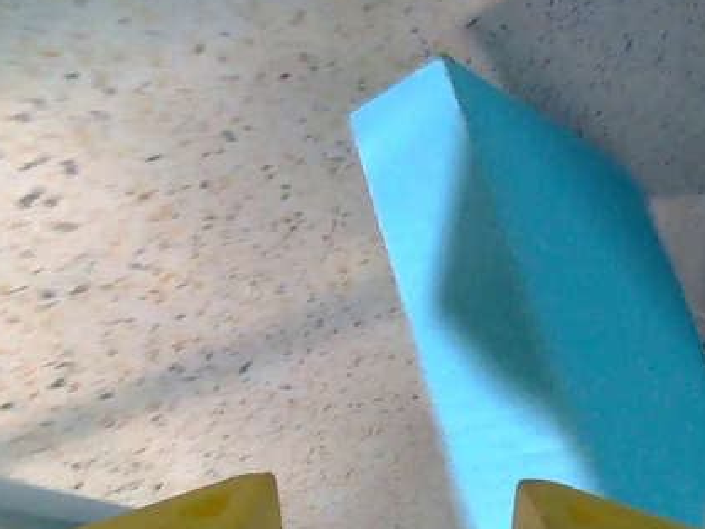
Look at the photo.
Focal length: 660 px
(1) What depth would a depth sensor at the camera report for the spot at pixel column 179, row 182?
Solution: 6.4 in.
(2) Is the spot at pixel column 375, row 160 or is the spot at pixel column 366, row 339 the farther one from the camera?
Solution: The spot at pixel column 366, row 339.
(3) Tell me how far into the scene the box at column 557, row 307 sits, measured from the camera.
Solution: 5.9 in.
